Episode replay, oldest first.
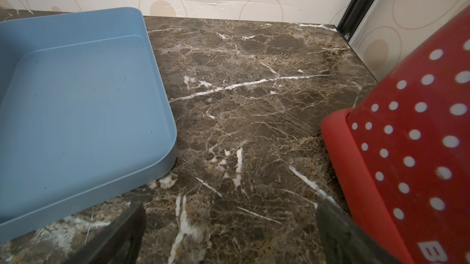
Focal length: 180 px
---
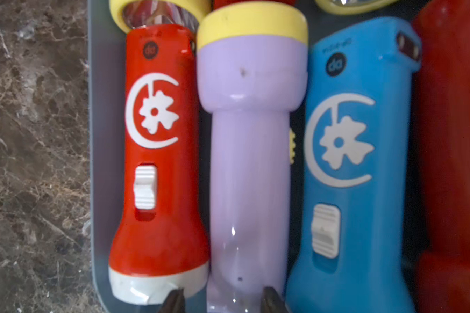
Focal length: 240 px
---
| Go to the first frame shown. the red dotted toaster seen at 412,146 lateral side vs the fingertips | Right. |
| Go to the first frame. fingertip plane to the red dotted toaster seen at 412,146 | 3 cm. |
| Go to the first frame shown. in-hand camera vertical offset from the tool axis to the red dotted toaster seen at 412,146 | 2 cm up. |
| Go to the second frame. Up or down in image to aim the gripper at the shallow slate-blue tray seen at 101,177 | Up. |
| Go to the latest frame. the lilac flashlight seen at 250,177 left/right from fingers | 1 cm to the right. |
